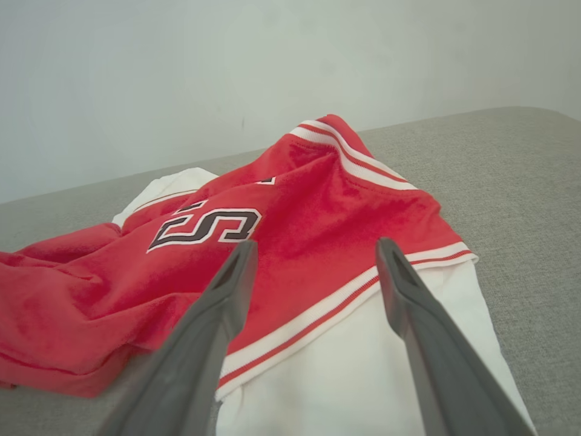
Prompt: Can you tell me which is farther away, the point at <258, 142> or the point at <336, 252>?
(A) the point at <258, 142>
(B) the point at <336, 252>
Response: A

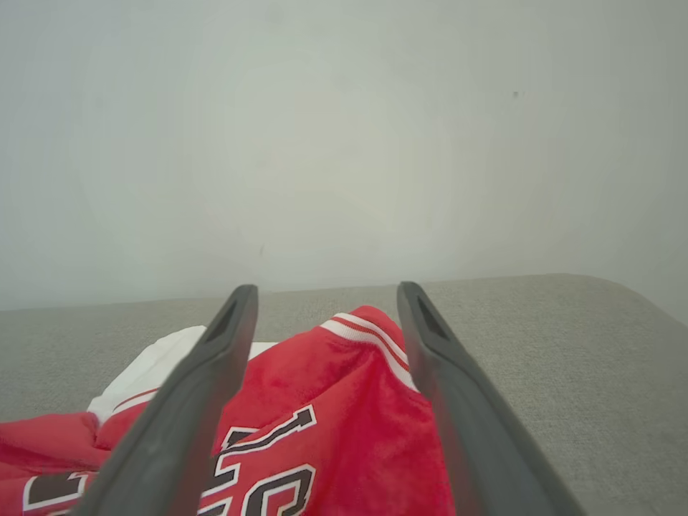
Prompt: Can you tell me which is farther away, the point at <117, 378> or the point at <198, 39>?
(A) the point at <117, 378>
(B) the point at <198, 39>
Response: B

